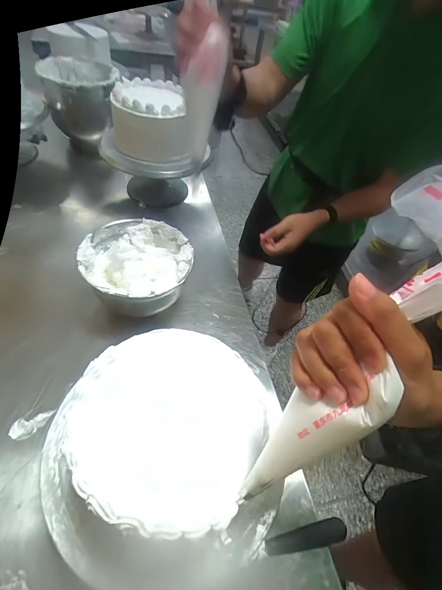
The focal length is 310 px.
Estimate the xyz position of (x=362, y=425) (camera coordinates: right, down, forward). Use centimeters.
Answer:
(9.1, 8.3, 19.6)

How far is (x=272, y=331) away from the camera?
126.0cm

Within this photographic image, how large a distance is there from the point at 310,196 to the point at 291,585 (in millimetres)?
793

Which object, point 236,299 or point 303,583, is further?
point 236,299

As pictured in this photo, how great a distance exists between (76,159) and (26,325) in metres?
0.578

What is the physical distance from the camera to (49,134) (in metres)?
0.953

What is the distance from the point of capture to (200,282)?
0.701 meters

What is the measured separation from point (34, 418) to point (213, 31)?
620mm

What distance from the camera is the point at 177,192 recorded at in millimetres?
904

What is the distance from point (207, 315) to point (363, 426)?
471mm

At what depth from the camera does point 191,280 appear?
2.279 feet

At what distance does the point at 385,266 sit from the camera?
167.4 cm

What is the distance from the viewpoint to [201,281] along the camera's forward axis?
70.4 cm

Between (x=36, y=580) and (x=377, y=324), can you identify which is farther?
(x=36, y=580)

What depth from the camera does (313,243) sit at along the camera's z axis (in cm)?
88.8

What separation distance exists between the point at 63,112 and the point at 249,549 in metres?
1.058

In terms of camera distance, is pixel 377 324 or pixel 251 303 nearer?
pixel 377 324

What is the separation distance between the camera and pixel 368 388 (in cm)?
19.5

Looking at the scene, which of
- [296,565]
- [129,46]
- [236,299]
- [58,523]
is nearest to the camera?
[58,523]

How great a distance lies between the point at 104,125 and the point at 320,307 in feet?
4.316

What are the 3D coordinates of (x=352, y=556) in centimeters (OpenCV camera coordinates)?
(28.8, 57.4, 67.1)

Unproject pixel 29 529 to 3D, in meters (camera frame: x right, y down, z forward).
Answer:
(-0.247, 0.301, 0.394)

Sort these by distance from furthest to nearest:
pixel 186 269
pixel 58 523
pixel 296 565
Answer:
pixel 186 269 → pixel 296 565 → pixel 58 523
